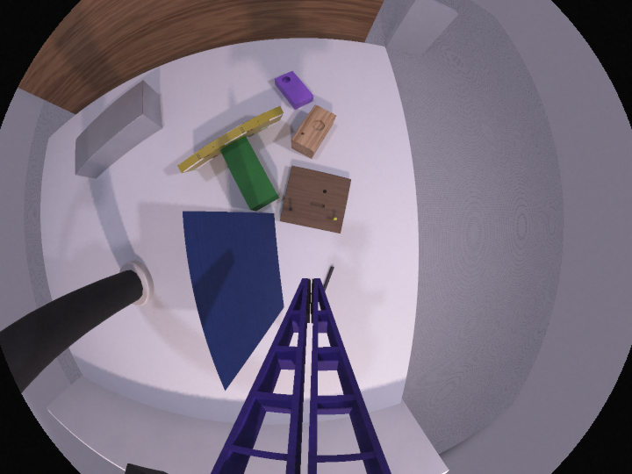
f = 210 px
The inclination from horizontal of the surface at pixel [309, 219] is 0 deg.
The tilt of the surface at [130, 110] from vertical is 90 deg.
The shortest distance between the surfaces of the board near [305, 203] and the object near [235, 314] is 0.9 centimeters.
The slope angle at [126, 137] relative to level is 90 deg.
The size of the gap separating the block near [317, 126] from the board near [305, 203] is 2.2 centimeters.
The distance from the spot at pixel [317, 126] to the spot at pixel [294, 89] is 9.1 centimeters.
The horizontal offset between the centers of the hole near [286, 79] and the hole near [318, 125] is 11.9 centimeters.
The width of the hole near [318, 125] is 1.9 centimeters.
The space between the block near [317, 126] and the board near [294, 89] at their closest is 2.6 centimeters.
